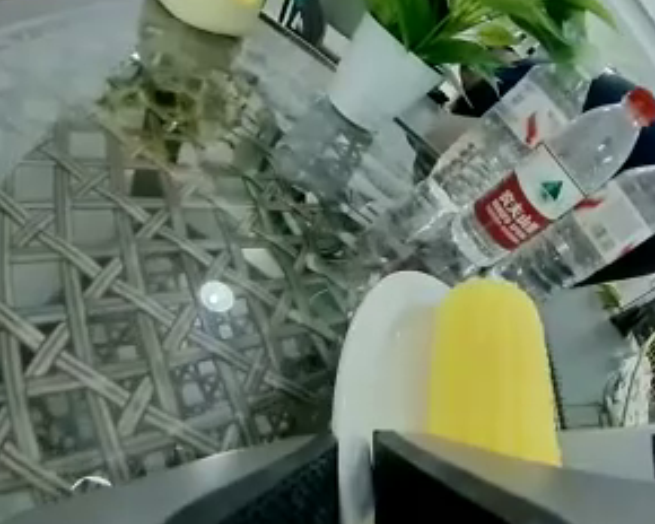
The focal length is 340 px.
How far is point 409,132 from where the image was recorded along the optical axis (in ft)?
1.491

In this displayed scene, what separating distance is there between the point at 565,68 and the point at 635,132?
9.3 cm

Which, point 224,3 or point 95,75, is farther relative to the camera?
point 224,3

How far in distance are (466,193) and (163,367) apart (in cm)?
32.1

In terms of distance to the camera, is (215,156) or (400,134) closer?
(215,156)

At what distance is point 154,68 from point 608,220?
393 mm

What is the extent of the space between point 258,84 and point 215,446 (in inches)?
11.67

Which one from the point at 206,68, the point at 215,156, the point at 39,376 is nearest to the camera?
the point at 39,376

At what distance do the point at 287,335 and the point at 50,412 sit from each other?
0.111 meters

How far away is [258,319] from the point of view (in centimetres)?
17.1

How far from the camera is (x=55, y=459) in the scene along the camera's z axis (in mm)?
90

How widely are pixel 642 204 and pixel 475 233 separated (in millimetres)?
157

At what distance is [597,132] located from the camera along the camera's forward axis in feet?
0.756

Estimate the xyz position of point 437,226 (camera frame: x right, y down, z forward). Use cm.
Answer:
(11.4, -3.7, 34.4)

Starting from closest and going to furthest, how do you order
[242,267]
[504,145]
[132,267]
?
[132,267], [242,267], [504,145]

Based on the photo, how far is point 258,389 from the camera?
15.0cm

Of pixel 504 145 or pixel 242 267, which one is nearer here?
pixel 242 267

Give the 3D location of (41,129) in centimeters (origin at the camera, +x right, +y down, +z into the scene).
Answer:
(-15.6, -7.2, 15.0)

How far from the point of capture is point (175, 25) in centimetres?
27.3

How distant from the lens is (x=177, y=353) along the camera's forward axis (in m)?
0.138

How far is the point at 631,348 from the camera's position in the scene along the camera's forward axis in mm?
3506

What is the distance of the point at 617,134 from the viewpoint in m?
0.223

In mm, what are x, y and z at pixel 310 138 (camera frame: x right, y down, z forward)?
(-16, -111, 297)
